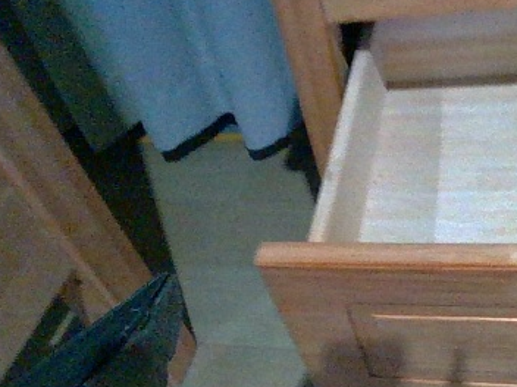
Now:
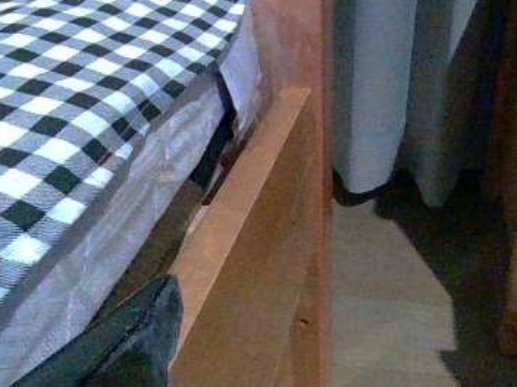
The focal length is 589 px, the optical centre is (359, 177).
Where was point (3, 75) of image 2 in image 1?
out of view
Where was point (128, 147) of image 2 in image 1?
out of view
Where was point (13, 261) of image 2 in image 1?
out of view
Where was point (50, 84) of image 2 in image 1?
out of view
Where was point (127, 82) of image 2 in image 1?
out of view
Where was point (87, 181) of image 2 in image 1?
out of view
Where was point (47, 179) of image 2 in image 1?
out of view
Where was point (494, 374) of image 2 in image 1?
out of view
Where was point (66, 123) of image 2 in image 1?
out of view
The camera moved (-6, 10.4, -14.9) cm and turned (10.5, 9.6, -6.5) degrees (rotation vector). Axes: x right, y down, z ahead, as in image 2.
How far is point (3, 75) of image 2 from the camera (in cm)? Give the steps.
In image 1: out of view, so can't triangulate
Depth by eye: about 24.0 cm
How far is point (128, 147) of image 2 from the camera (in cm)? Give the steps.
In image 1: out of view, so can't triangulate
Depth by eye: about 24.0 cm
